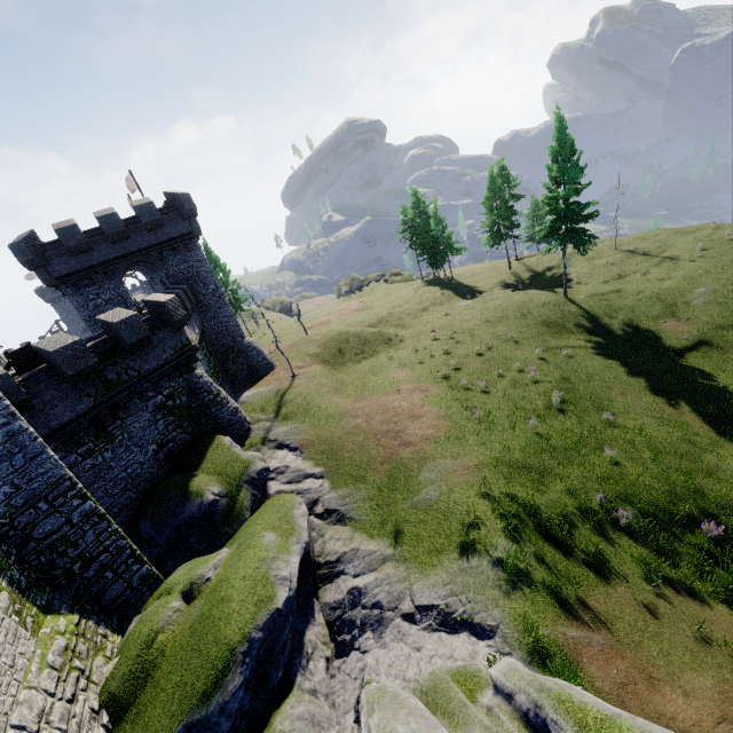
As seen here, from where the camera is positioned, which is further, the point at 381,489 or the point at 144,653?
the point at 381,489

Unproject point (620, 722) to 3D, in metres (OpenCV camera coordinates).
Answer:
(2.46, 3.45, 3.55)

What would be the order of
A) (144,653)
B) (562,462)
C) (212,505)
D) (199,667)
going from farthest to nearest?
1. (212,505)
2. (562,462)
3. (144,653)
4. (199,667)

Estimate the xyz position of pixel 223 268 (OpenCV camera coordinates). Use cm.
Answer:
(-1824, -1252, 4688)

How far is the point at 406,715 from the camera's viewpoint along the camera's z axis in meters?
5.41

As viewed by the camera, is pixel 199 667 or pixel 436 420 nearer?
pixel 199 667

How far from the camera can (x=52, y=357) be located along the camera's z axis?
642 inches

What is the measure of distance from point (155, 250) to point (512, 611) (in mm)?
30978

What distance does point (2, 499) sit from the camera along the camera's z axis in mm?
11547

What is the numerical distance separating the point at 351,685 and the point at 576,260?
4942cm

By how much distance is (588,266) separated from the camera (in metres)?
42.9

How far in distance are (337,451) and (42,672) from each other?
13443 millimetres

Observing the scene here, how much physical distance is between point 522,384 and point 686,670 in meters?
16.2

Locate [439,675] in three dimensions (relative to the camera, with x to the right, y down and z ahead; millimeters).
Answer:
(1271, 5395, 6406)

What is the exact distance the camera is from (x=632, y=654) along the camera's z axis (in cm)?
991

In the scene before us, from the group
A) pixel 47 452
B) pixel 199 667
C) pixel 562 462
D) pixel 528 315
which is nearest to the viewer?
pixel 199 667

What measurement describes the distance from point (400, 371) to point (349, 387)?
4067 mm

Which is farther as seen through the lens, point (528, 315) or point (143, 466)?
point (528, 315)

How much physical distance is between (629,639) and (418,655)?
5905 mm

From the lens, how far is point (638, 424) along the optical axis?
65.8 ft

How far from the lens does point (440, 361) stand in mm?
28484

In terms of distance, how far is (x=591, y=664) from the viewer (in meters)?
9.25

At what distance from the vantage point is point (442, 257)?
49875 mm
